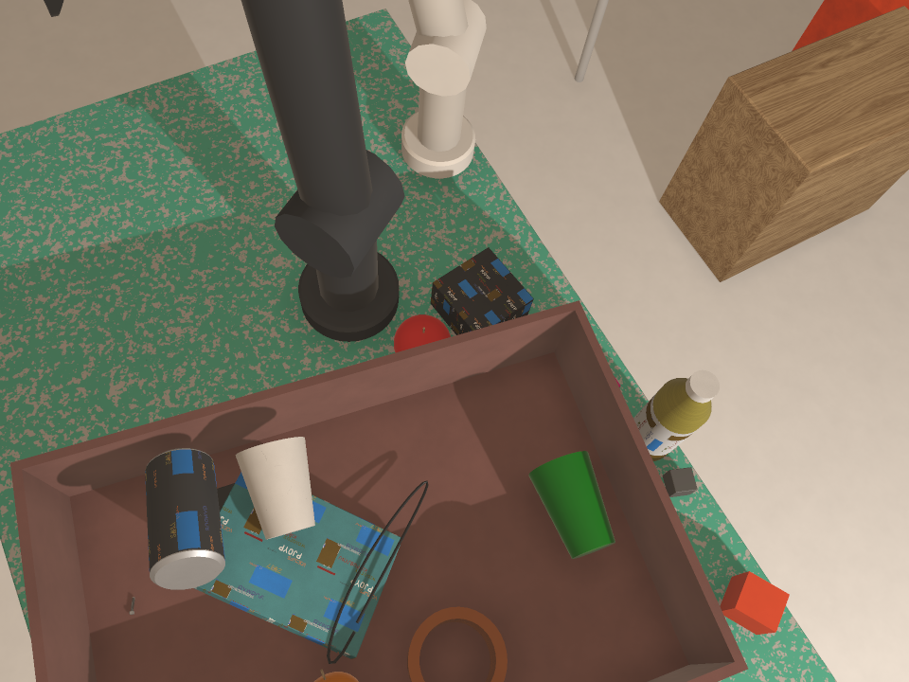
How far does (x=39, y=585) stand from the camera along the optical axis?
67.9 centimetres

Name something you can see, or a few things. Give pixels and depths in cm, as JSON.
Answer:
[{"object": "block", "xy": [680, 482], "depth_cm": 85.6}, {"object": "bottle", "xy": [676, 412], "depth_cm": 77.0}]

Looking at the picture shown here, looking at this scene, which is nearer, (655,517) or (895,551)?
(655,517)

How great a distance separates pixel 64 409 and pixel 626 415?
24.98 inches

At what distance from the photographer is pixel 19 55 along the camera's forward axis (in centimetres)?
216.1

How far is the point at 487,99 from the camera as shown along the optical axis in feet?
7.303

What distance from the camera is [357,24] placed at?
114.7cm

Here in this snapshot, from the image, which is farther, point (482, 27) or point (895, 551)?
point (895, 551)

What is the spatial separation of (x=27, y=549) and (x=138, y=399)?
0.747ft

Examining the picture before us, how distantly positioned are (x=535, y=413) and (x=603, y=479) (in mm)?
111

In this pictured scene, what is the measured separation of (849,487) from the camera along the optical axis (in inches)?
71.25

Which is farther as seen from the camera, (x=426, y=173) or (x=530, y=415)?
(x=426, y=173)

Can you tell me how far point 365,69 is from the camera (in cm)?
111.0

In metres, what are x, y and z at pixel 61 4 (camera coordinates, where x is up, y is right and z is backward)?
(0.425, -0.497, -0.946)

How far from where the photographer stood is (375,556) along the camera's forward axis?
2.598 ft

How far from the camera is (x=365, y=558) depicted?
78.2cm

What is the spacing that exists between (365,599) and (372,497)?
117mm

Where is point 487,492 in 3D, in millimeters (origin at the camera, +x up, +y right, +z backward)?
(-173, 37, -859)
